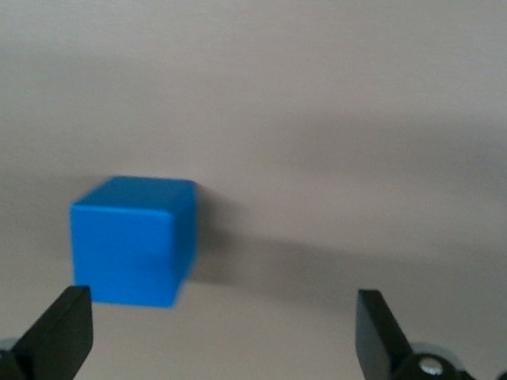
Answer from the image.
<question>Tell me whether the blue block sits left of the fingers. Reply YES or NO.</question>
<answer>YES</answer>
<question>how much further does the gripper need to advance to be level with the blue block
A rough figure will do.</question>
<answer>5 centimeters.</answer>
